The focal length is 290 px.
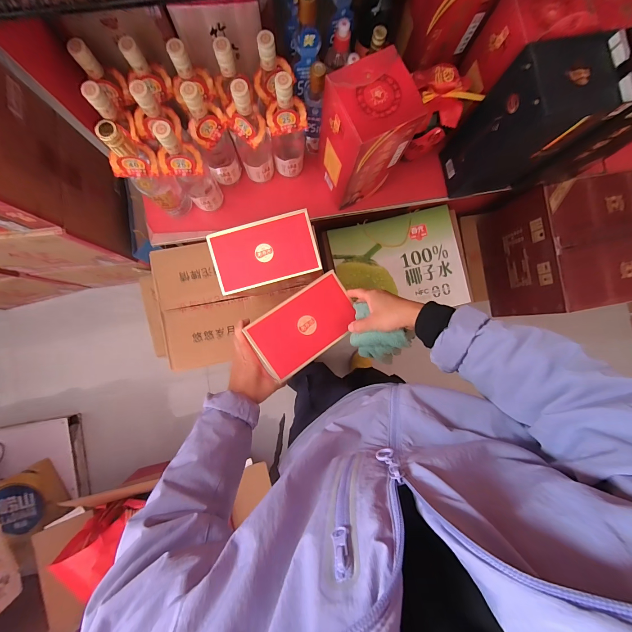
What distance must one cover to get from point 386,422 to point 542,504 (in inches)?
6.24

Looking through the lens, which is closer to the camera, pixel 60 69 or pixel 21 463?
pixel 60 69

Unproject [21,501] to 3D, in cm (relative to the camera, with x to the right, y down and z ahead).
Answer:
(-102.7, 64.8, 101.3)

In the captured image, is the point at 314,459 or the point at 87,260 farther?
the point at 87,260

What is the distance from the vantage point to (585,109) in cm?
48.7

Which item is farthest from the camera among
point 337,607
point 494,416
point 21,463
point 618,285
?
point 21,463

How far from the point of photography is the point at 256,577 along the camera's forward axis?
0.179 meters

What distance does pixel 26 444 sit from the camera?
1143 mm

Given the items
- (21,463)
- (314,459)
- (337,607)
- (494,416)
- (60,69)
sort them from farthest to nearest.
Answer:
(21,463) > (60,69) > (494,416) > (314,459) > (337,607)

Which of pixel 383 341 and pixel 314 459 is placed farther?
pixel 383 341

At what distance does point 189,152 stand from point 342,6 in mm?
394

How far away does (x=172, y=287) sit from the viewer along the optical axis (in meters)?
0.772

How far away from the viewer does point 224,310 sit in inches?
30.94

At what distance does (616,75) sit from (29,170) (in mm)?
1111

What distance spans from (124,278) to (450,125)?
1.288 meters

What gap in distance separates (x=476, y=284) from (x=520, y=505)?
3.554 ft

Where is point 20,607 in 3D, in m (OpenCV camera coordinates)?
(-0.900, 0.888, 0.885)

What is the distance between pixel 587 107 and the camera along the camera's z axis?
0.486m

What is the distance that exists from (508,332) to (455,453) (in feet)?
0.569

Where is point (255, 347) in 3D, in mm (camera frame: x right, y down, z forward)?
(-99, 52, 476)

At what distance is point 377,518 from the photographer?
16.5 cm

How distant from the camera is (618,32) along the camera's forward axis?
478mm

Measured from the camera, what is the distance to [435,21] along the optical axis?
1.829 feet
